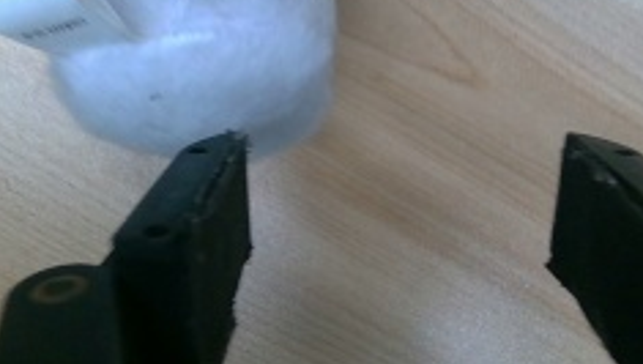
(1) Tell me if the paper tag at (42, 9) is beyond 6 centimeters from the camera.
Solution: yes
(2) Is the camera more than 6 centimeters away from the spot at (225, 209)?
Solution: yes
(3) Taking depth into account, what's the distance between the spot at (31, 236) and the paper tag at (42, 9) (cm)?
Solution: Just about 9.0 centimeters.
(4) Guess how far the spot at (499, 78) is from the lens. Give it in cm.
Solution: That's 14.2 centimeters.
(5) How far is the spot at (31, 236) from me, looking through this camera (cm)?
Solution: About 15.7 centimeters from the camera.
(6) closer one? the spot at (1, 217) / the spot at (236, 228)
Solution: the spot at (236, 228)
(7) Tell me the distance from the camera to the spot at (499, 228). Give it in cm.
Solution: I'd estimate 15.0 centimeters.
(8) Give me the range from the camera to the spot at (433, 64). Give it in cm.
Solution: 14.2 centimeters.
